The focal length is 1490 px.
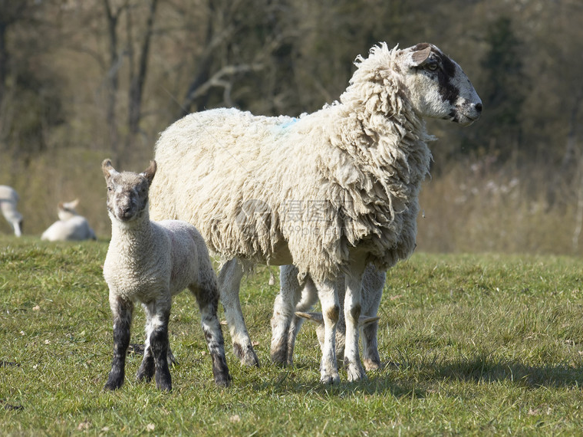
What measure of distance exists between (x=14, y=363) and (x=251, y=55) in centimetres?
4200

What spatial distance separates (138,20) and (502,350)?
1749 inches

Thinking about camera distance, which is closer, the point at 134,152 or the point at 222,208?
the point at 222,208

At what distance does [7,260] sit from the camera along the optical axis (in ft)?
56.5

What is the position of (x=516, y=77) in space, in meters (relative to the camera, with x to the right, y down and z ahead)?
(8.23, -5.18, 54.42)

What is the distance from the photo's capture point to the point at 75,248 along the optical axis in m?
18.6

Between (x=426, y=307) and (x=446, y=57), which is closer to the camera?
(x=446, y=57)

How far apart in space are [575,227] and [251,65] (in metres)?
18.7

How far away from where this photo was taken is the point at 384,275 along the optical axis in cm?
1164

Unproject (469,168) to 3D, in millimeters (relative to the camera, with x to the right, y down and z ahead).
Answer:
(4534, -1277, 37834)

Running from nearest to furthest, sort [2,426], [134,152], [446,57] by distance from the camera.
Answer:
1. [2,426]
2. [446,57]
3. [134,152]

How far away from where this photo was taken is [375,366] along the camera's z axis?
11.4 m

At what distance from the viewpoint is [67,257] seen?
1758 centimetres

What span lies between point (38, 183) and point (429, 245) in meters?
9.49

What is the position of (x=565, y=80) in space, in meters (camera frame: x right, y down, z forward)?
(10.55, -5.33, 57.26)

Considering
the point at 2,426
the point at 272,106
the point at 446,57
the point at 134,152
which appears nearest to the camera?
the point at 2,426

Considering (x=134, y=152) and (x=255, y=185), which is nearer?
(x=255, y=185)

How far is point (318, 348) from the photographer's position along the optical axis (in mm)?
12687

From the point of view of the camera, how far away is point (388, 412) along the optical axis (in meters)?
8.69

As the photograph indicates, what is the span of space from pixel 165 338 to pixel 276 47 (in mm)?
41663

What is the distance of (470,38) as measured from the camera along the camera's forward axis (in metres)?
52.2

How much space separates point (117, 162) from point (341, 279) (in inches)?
1180

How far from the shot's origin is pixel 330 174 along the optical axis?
33.7 feet
